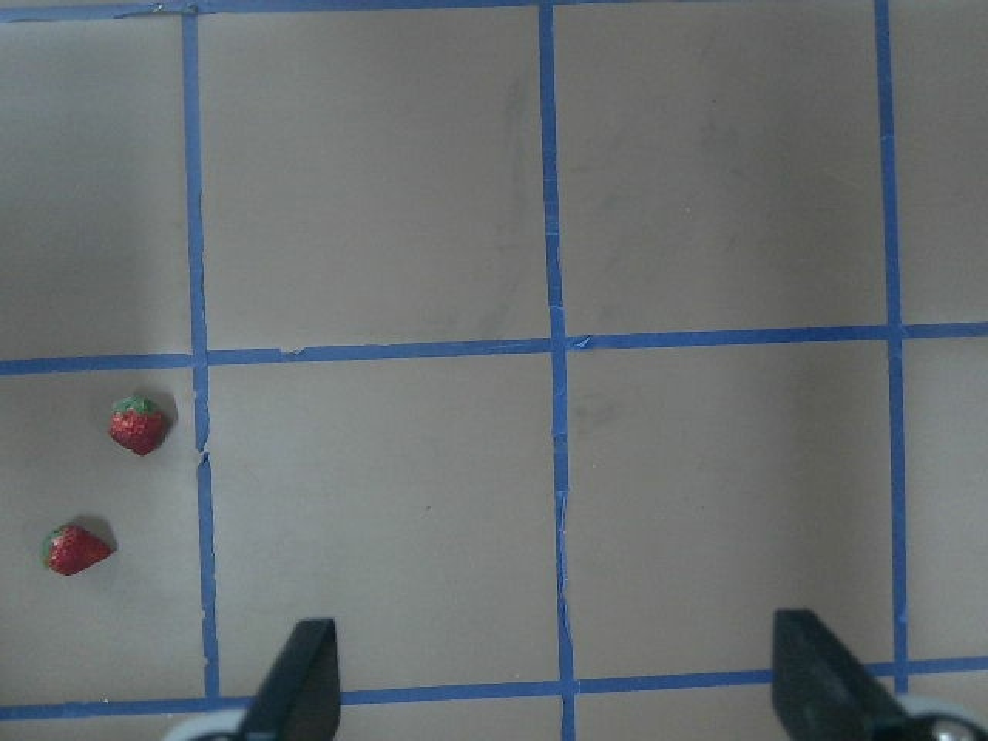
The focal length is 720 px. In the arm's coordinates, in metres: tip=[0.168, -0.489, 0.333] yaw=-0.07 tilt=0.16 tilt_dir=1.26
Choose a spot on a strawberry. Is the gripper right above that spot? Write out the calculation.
Strawberry: pixel (73, 548)
Where the gripper would land: (502, 480)
Offset right in the image: about -0.278 m
Offset up in the image: about -0.034 m
Image right, in the arm's axes = (cos(yaw), sin(yaw)) = (cos(-0.07), sin(-0.07)) = (0.998, -0.070)
Image up, in the arm's axes = (-sin(yaw), cos(yaw)) = (0.070, 0.998)
Move = offset right * image right + offset up * image up = -0.278 * (0.998, -0.070) + (-0.034) * (0.070, 0.998) = (-0.280, -0.014) m
New position = tip + move = (0.168, -0.489) + (-0.280, -0.014) = (-0.112, -0.503) m
Length of the move = sqrt((-0.280)^2 + (-0.014)^2) = 0.280 m
Lined up (within 0.02 m)? 0.280 >= 0.02, so no
